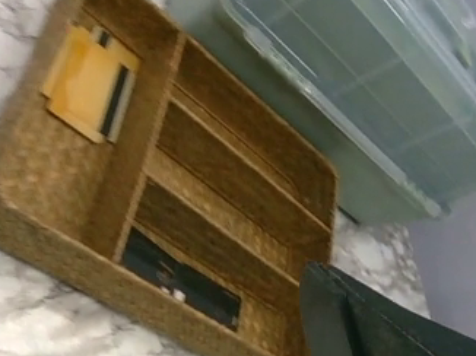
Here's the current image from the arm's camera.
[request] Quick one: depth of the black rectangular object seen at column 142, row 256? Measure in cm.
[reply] About 49.1 cm.
